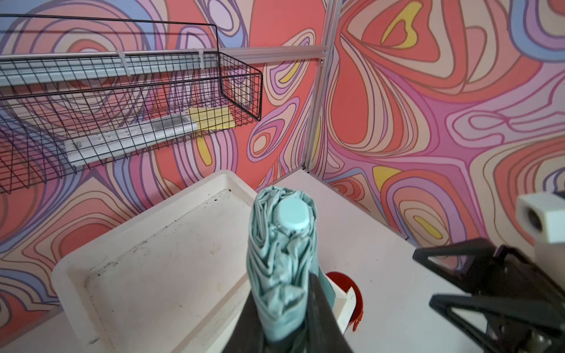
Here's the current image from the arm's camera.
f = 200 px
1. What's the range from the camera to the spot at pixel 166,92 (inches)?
about 16.9 inches
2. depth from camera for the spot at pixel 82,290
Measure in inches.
about 9.6 inches
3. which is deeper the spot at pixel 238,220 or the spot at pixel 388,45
the spot at pixel 388,45
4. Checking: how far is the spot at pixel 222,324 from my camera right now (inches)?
about 9.3 inches
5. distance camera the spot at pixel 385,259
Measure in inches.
about 23.6 inches
